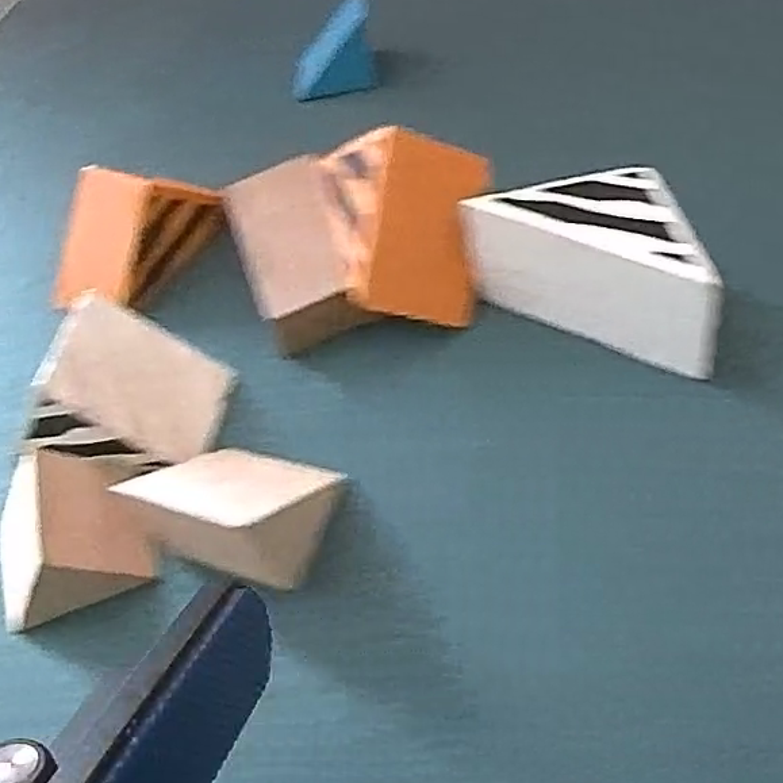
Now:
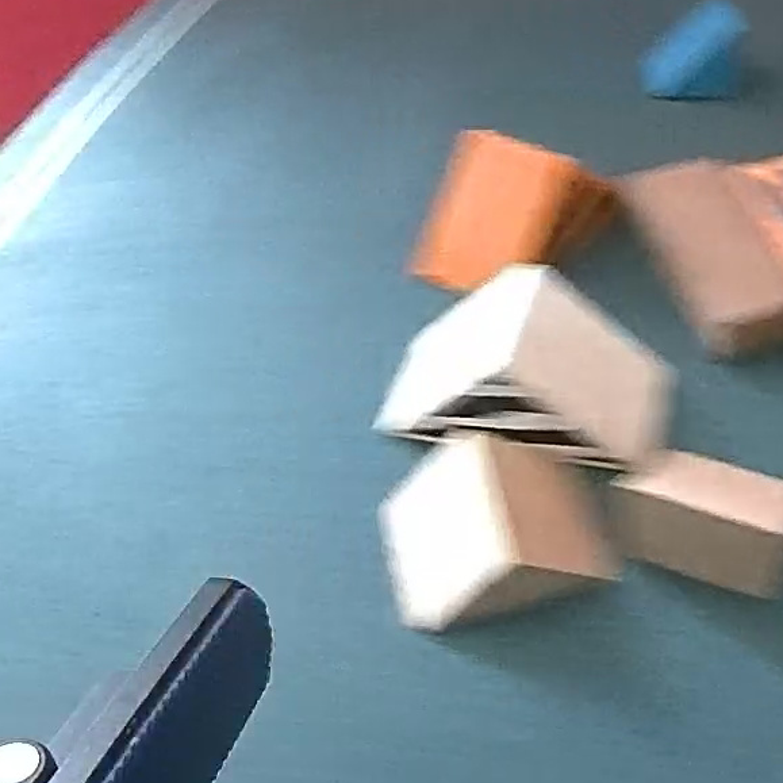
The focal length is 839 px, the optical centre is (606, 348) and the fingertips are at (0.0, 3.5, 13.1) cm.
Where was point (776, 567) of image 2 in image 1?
[285, 555]
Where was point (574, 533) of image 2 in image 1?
[128, 536]
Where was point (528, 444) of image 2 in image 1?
[89, 456]
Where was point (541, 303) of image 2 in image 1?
[88, 324]
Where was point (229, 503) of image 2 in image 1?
out of view
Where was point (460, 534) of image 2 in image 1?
[25, 544]
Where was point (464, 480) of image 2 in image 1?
[27, 495]
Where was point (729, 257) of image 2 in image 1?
[294, 252]
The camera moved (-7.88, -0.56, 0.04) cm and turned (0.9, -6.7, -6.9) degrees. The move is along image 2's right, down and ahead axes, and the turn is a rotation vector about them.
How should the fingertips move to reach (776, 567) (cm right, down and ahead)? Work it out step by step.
In image 1: (285, 555)
Lens distortion: too large to triangulate
Depth by eye ≈ 14.5 cm
Right of the camera ≈ 3.1 cm
Down from the camera ≈ 3.9 cm
Offset = (right, down, depth) − fingertips = (3.1, 3.9, 14.5) − (0.0, 3.5, 13.1) = (3.1, 0.4, 1.4) cm
Between the fingers? maybe
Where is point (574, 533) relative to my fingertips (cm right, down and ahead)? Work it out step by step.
In image 1: (128, 536)
Lens distortion: too large to triangulate
Depth by eye ≈ 15.5 cm
Right of the camera = (x − centre x) × depth ÷ focal length = (574 − 606) × 15.5 ÷ 839 = -0.6 cm
Down from the camera = (y − centre y) × depth ÷ focal length = (533 − 348) × 15.5 ÷ 839 = 3.4 cm
Offset = (right, down, depth) − fingertips = (-0.6, 3.4, 15.5) − (0.0, 3.5, 13.1) = (-0.6, -0.1, 2.4) cm
Between the fingers? no
